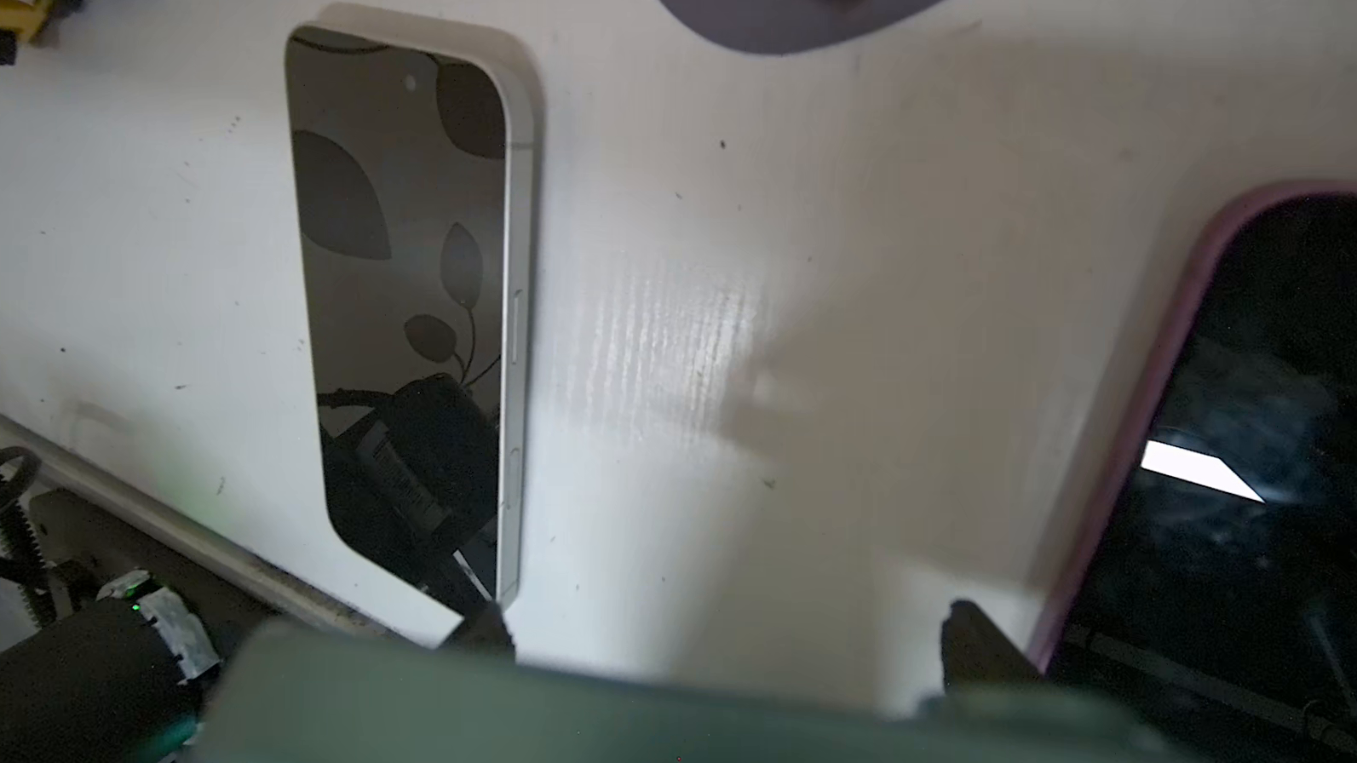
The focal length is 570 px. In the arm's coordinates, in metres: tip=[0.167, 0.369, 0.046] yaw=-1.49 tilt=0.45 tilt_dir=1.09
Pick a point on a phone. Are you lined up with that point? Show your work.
Phone: pixel (1291, 594)
Spot straight below the gripper: (787, 506)
Offset right in the picture ~ 0.083 m
Offset up in the picture ~ 0.009 m, ignoring height (the point only appears below the landing spot because of the viewpoint)
Picture right, in the arm's axes = (cos(yaw), sin(yaw)) = (cos(-1.49), sin(-1.49)) = (0.081, -0.997)
Picture up, in the arm's axes = (-sin(yaw), cos(yaw)) = (0.997, 0.081)
Move = offset right * picture right + offset up * picture up = 0.083 * (0.081, -0.997) + 0.009 * (0.997, 0.081) = (0.016, -0.082) m
New position = tip + move = (0.167, 0.369) + (0.016, -0.082) = (0.183, 0.287) m
Length of the move = sqrt(0.016**2 + (-0.082)**2) = 0.084 m
Lined up (within 0.02 m)? 0.084 >= 0.02, so no
